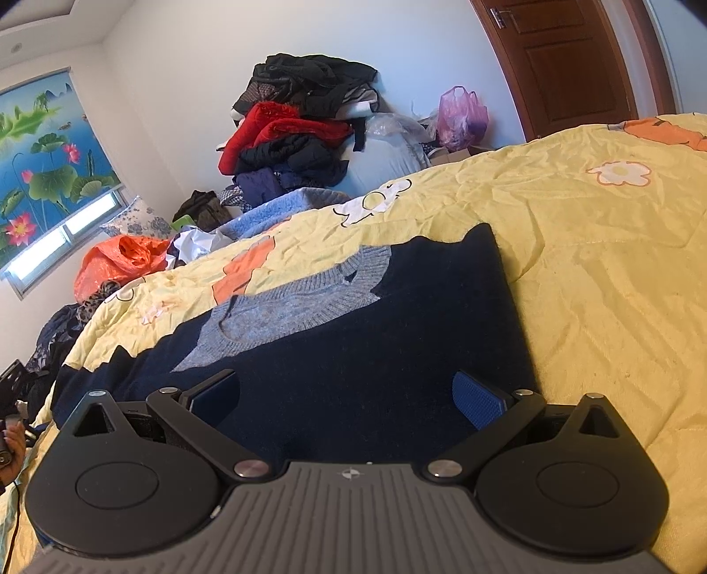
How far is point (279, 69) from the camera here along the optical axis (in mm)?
1367

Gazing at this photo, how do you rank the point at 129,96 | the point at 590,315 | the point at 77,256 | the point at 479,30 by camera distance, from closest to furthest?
the point at 590,315
the point at 479,30
the point at 77,256
the point at 129,96

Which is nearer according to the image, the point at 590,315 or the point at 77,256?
the point at 590,315

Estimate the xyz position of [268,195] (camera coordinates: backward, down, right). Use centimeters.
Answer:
(-136.5, -43.9, -35.7)

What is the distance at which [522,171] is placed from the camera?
28.6cm

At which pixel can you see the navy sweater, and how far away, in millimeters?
[398,318], 196 millimeters

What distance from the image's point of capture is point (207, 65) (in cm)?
178.6

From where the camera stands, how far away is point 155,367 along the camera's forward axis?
302 millimetres

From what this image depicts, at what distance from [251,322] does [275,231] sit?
257 mm

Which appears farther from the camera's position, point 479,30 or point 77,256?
point 77,256

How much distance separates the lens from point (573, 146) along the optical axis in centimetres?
28.6

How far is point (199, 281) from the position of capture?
1.534 ft

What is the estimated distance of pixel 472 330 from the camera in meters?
0.161

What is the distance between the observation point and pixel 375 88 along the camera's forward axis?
5.662ft

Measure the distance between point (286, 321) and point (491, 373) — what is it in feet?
0.563

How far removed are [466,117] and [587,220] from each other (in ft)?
5.200

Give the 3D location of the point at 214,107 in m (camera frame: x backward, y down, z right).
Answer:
(-1.989, -1.387, -1.002)

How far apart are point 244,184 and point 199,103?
1267 millimetres
